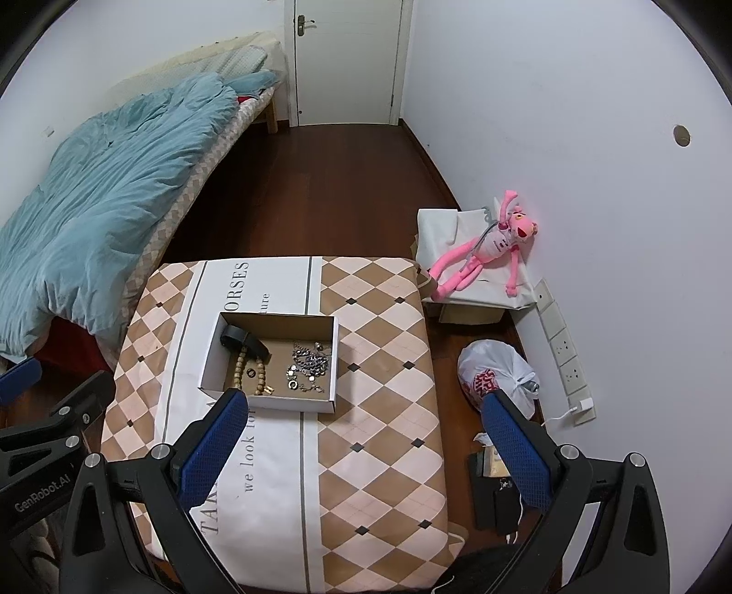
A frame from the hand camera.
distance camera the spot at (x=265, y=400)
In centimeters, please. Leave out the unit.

32.0

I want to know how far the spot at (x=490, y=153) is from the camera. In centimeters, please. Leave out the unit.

88.5

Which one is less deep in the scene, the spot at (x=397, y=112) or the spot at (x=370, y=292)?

spot at (x=370, y=292)

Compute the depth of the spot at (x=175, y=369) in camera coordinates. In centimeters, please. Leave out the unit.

38.2

